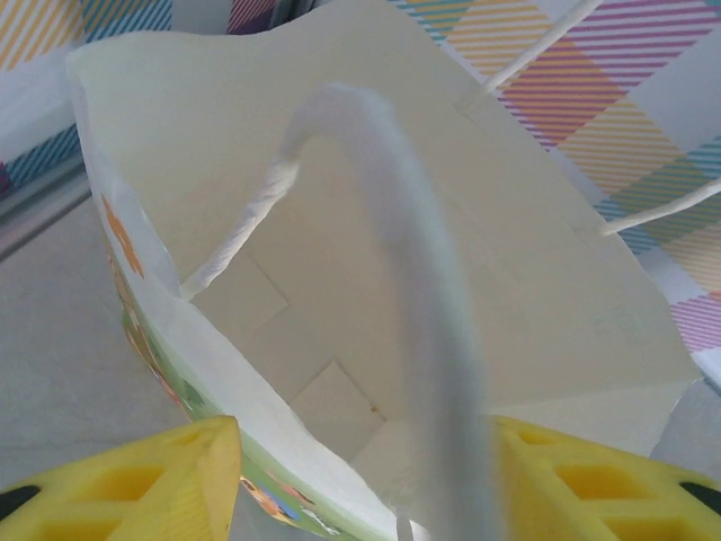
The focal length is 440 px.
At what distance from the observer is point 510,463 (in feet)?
0.240

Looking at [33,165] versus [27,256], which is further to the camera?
[33,165]

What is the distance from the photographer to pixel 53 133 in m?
0.365

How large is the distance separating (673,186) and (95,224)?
0.562m

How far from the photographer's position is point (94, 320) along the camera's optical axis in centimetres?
32.4

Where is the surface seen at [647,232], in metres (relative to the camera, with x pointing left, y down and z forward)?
(-0.348, -0.047, 0.520)

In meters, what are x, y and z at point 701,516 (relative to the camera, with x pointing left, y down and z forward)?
(-0.044, 0.031, 0.056)

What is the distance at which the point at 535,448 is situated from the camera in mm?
74

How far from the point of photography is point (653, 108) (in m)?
0.428

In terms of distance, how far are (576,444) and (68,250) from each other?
0.366 meters

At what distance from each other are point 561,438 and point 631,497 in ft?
0.046

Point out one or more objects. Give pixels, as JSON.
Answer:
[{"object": "cord handle", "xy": [434, 361]}]

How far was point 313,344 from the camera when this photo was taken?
37.1 cm

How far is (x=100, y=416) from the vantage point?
306mm

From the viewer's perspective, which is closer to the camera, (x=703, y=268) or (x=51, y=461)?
(x=51, y=461)

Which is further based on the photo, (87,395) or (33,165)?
(33,165)

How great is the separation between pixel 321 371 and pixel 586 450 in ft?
1.005

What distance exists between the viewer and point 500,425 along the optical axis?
0.082 meters
